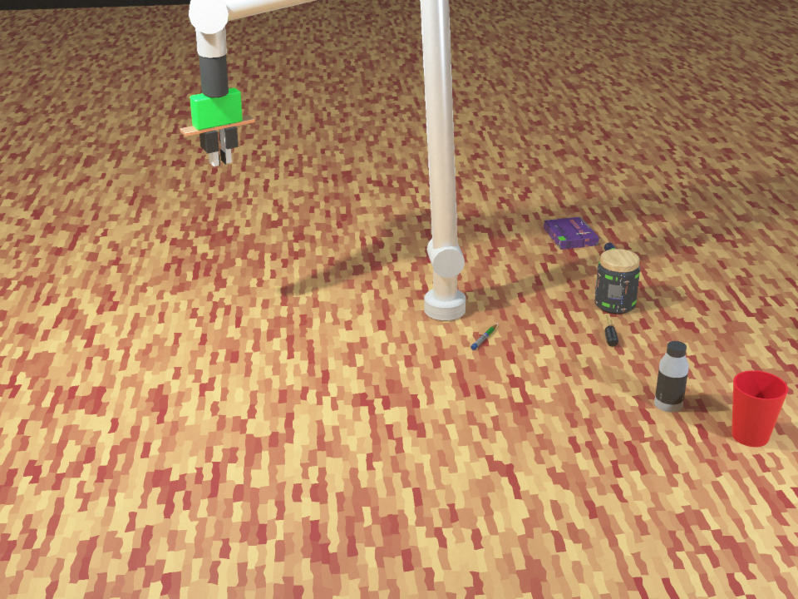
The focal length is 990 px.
**I want to know how far the bottle at (672, 378) is from the camera. (in meters) Number only.**
1.59

**How far is the cup at (756, 411) located from pixel (644, 544) (meters)? Number only.**
0.30

**Say the depth of the box at (570, 233). (in meters) Number only.**
2.17

**What's the distance to the cup at (756, 411) from the camera position (meters)? Number only.**
1.50

**If I'm looking through this camera, how far away is pixel (677, 281) (meters)? Number only.**
2.01

**How far from the camera would you say pixel (667, 357) is (meters)? Number only.**
1.59

**hey which is further back, pixel (754, 395) or the pencil at (483, 338)**
pencil at (483, 338)

**From this vantage point, how far off is pixel (559, 242) (meters)? Number only.**
2.14

